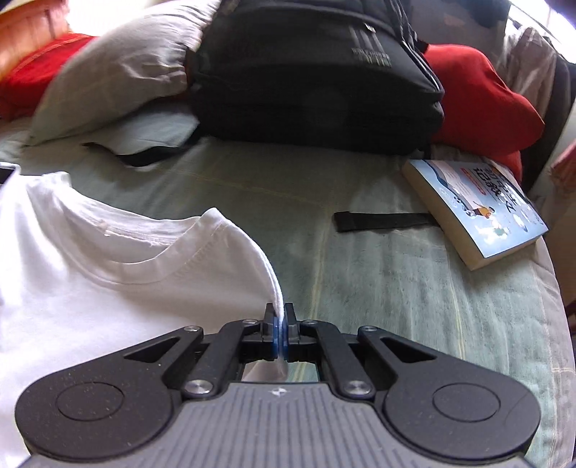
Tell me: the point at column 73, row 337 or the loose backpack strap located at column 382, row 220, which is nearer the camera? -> Looks like the point at column 73, row 337.
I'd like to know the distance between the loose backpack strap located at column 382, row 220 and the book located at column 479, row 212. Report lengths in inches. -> The distance is about 6.2 inches.
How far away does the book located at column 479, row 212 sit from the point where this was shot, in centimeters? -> The camera is 28.7 centimeters from the book located at column 479, row 212.
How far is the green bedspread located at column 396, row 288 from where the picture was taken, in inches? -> Roughly 9.2 inches.
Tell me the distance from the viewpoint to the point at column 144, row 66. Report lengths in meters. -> Approximately 0.339 meters.
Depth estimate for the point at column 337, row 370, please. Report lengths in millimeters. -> The point at column 337, row 370 sits about 64 millimeters away.
